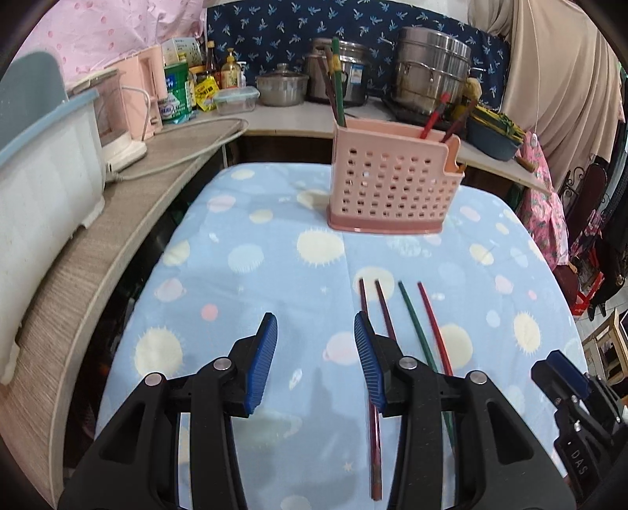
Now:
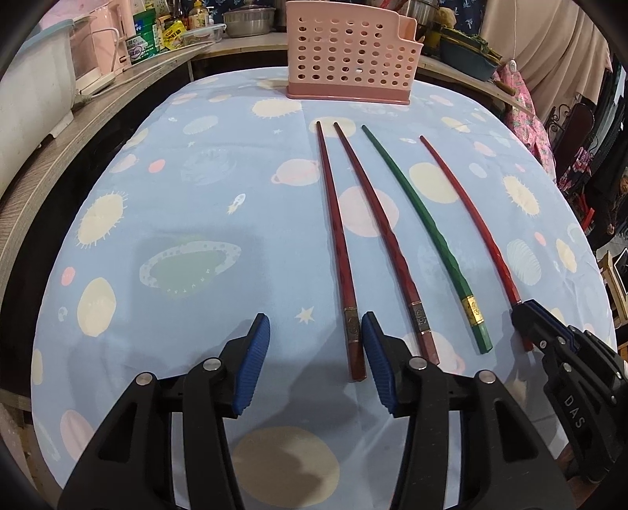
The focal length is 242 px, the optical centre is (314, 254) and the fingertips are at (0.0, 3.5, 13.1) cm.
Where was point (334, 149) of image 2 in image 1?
[375, 317]
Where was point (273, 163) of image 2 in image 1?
[323, 336]
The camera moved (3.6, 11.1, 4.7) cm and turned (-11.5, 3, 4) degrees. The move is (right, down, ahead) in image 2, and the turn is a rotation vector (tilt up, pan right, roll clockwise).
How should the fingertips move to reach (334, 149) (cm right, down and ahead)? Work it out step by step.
Match in image 1: (375, 317)
Lens distortion: too large to triangulate
Depth by eye ~ 21.0 cm
Right of the camera ~ 1.8 cm
Down from the camera ~ -9.8 cm
From the fingertips = (right, down, depth) - fingertips = (1.8, -9.8, 21.0) - (0.0, 3.5, 13.1) = (1.8, -13.3, 7.9) cm
Between the fingers? no
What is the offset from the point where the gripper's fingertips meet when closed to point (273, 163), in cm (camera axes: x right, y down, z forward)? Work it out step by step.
Match in image 1: (323, 336)
Lens distortion: too large to triangulate
Depth by eye ~ 19.6 cm
Right of the camera ~ -3.5 cm
Down from the camera ~ -7.8 cm
From the fingertips = (right, down, depth) - fingertips = (-3.5, -7.8, 19.6) - (0.0, 3.5, 13.1) = (-3.5, -11.3, 6.5) cm
Between the fingers? no
